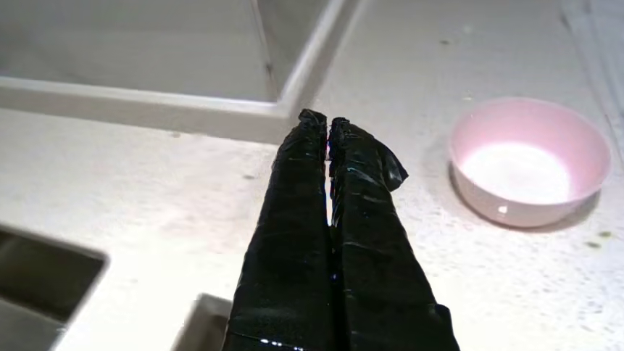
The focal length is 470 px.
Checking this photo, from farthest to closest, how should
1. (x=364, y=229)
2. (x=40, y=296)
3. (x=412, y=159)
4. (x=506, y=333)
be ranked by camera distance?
1. (x=40, y=296)
2. (x=412, y=159)
3. (x=506, y=333)
4. (x=364, y=229)

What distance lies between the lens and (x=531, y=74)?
0.525 metres

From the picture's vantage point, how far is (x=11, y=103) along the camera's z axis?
1.973 feet

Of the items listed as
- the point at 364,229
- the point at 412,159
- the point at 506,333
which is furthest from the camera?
the point at 412,159

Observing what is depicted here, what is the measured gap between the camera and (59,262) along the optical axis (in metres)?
0.487

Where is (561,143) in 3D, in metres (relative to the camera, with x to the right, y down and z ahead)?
(0.224, -0.029, 0.442)

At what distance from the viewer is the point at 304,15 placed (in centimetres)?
51.8

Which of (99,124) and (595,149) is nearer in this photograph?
(595,149)

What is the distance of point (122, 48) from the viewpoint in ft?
1.580

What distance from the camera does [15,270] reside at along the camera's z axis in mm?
560

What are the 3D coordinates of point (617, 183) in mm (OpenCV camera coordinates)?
(257, 6, 417)

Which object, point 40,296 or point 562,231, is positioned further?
point 40,296

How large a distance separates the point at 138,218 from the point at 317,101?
0.233m

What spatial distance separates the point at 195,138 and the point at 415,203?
9.88 inches

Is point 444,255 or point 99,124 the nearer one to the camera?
point 444,255

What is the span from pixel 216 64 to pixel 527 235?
0.317 m

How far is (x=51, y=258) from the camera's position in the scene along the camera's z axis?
488 mm

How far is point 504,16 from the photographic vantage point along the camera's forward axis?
0.604 metres

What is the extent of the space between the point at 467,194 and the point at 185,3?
0.977 ft

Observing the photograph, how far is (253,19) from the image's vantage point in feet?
1.342

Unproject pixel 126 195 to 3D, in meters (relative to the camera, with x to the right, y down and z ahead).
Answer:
(-0.194, 0.021, 0.481)

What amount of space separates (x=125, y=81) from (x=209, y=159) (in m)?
0.137

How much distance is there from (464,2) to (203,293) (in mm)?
502
